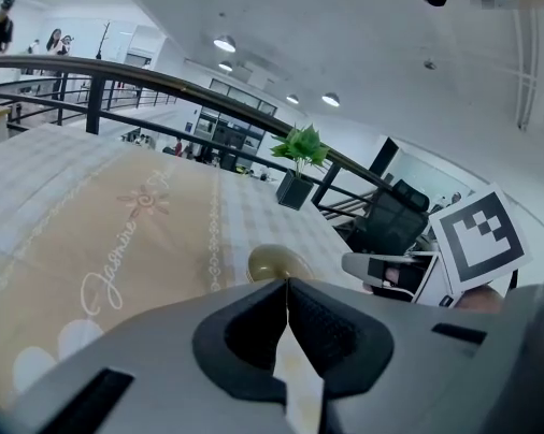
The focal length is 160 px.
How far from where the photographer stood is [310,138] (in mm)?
430

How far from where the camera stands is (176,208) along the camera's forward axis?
0.341m

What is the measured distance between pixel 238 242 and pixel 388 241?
135.4 centimetres

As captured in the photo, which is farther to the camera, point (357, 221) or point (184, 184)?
point (357, 221)

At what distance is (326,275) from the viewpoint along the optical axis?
14.80 inches

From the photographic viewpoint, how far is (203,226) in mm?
340

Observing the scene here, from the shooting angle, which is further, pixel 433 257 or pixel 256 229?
pixel 256 229

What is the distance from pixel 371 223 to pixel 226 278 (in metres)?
1.330

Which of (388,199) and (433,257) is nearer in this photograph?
(433,257)

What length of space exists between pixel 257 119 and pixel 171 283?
733 millimetres

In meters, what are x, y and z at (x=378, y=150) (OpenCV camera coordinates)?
(3.109, -1.886, 3.897)

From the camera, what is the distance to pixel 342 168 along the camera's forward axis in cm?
101.7

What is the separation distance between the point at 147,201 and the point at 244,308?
35.8 centimetres

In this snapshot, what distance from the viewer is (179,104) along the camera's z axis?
15.530ft

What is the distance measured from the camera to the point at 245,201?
50.0 centimetres

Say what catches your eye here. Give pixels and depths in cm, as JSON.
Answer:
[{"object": "bowl", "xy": [277, 264], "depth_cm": 30.7}]

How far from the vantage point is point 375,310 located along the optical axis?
6.2cm

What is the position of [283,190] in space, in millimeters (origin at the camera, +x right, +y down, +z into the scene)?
(40, -95, 580)
